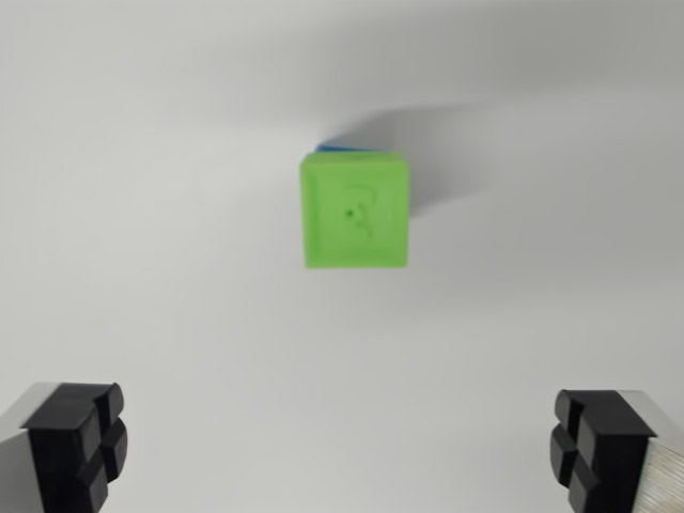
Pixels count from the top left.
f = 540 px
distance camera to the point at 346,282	39.6 centimeters
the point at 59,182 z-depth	38.0 centimeters
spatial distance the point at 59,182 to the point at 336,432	27.6 centimeters
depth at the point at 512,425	42.7 centimeters
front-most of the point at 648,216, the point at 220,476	the point at 648,216
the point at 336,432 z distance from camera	43.2 centimeters
